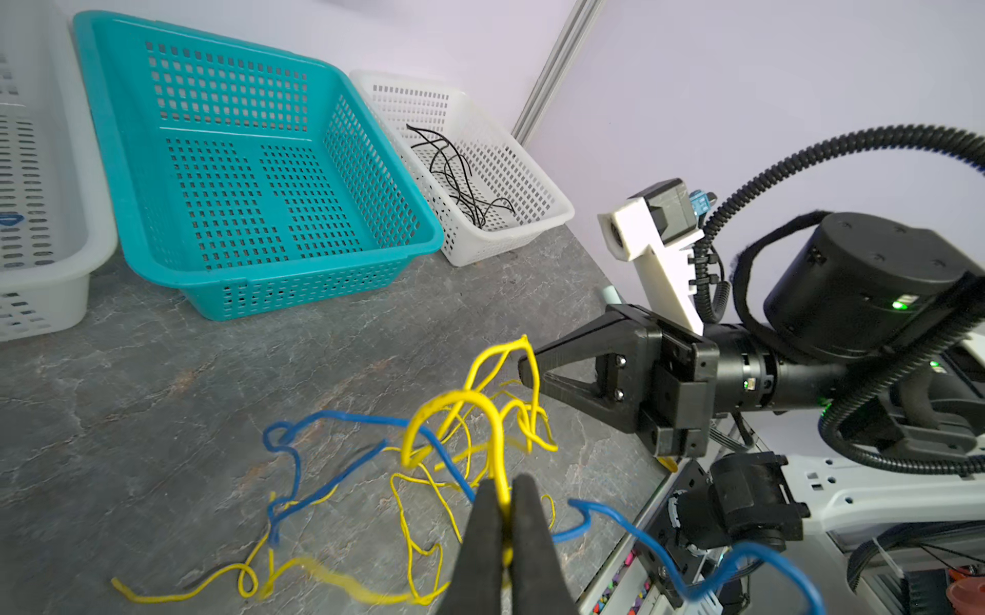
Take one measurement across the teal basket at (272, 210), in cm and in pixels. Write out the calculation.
True span ~ 28.0 cm
Edges: (107, 178), (372, 118)
Span in pixels = sqrt((372 - 107)**2 + (178 - 118)**2) = 272 px
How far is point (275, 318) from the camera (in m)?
0.367
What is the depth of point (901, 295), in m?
0.159
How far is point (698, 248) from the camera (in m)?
0.212
